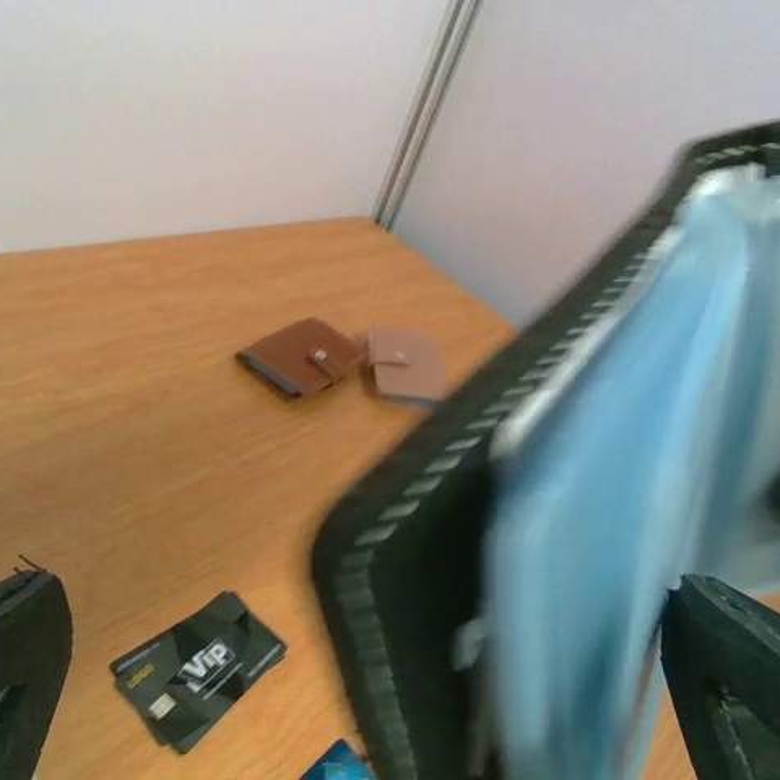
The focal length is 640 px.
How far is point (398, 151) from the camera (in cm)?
88.6
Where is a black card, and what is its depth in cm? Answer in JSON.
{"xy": [184, 675], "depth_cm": 35.0}
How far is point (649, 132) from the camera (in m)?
0.688
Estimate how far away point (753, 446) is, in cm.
11.0
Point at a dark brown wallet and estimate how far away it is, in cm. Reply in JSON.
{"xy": [307, 356], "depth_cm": 58.7}
